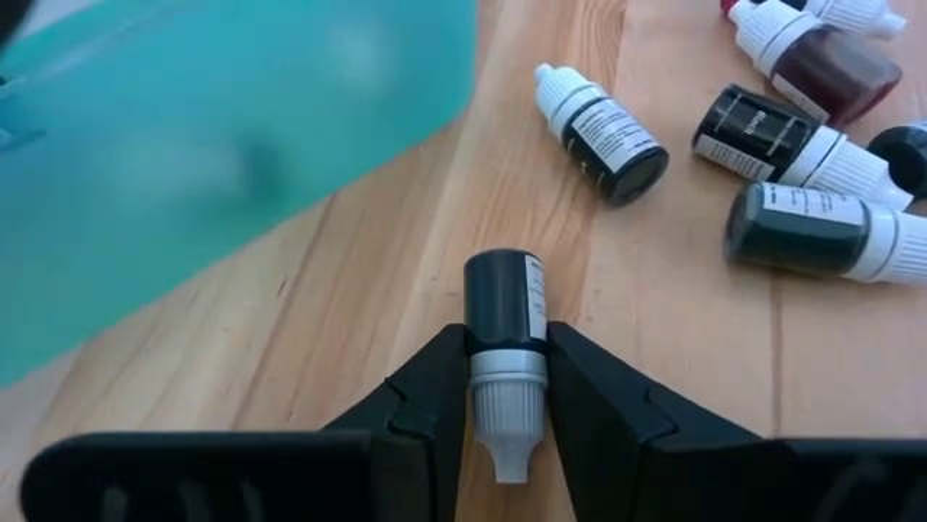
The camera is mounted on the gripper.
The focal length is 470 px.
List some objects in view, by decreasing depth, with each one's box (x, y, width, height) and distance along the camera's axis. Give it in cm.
- dark red dropper bottle: [729, 0, 173, 128], 12.0 cm
- teal plastic container: [0, 0, 477, 386], 9.5 cm

